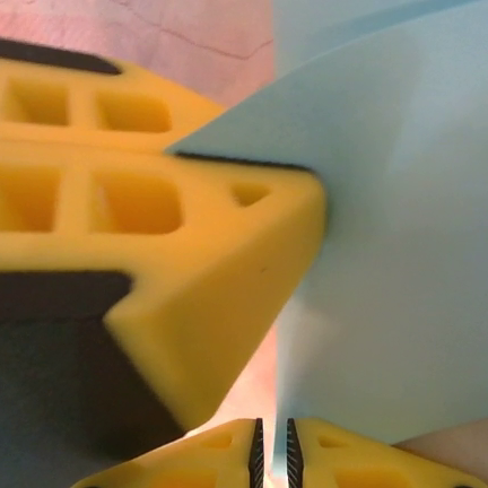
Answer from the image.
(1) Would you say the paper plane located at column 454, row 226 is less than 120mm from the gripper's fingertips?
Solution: Yep
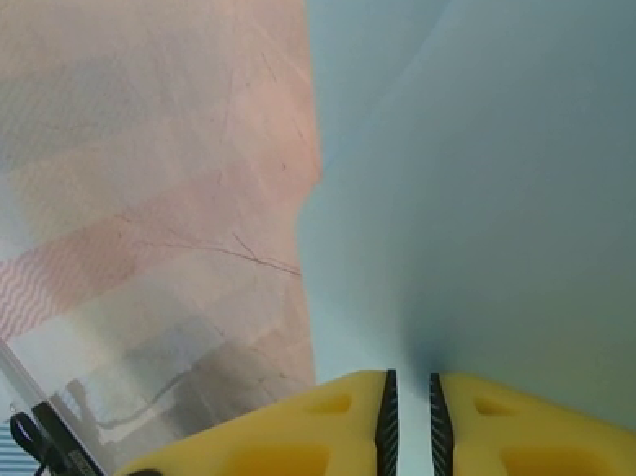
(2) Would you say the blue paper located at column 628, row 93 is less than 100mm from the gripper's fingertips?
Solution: Yep
